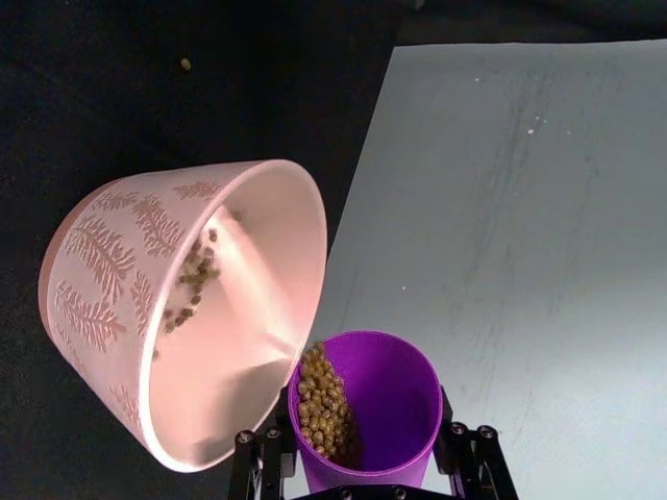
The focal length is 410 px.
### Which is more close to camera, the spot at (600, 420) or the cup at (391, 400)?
The cup at (391, 400) sits closer.

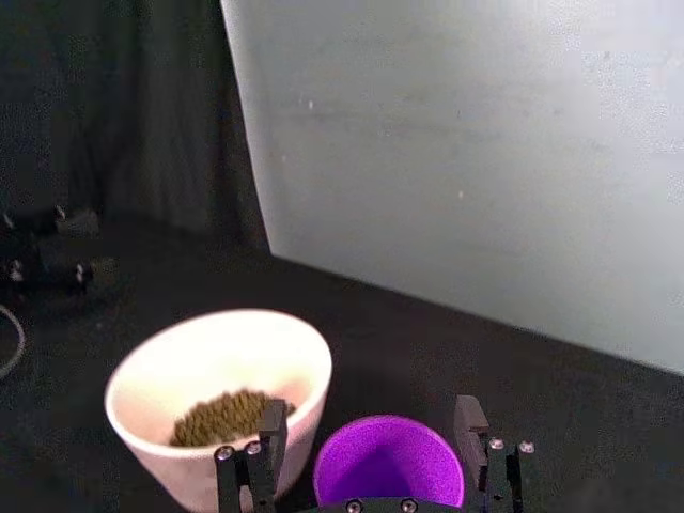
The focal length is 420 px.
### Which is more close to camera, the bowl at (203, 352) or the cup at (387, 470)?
The cup sits closer.

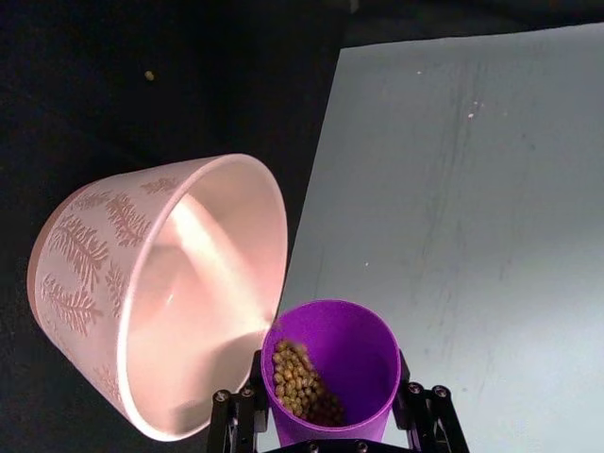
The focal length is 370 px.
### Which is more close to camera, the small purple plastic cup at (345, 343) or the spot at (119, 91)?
The small purple plastic cup at (345, 343) sits closer.

